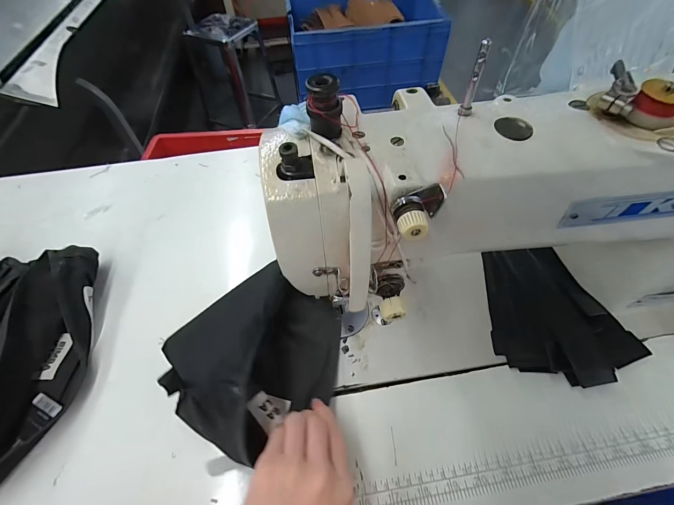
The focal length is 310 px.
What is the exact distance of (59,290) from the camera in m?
0.333

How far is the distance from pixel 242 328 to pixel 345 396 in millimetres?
118

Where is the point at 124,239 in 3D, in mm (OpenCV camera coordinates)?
(-293, -17, 426)

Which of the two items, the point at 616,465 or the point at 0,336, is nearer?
the point at 616,465

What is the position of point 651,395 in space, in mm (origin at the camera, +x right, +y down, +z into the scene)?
(297, 135, 292)

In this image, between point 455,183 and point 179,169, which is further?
point 179,169

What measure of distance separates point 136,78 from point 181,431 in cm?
188.5

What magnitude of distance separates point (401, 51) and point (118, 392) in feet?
6.761

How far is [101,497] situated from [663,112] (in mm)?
482

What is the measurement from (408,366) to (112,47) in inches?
73.01

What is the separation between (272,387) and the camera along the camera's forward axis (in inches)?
11.75

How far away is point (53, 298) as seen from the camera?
0.337 meters

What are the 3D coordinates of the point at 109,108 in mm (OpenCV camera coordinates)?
(-806, -510, 1097)

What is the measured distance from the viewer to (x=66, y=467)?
277 millimetres

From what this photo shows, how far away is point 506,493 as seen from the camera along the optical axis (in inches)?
10.06

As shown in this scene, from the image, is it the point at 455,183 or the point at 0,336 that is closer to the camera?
the point at 455,183

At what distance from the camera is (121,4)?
1.444 meters

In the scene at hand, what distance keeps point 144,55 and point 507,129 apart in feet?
6.768

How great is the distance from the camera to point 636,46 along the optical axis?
446 millimetres

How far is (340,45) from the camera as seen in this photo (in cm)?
181.1

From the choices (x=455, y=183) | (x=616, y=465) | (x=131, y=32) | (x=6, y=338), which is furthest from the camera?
(x=131, y=32)

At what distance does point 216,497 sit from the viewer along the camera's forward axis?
261 millimetres

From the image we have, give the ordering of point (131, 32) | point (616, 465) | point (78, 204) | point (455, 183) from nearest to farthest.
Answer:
point (455, 183) → point (616, 465) → point (78, 204) → point (131, 32)
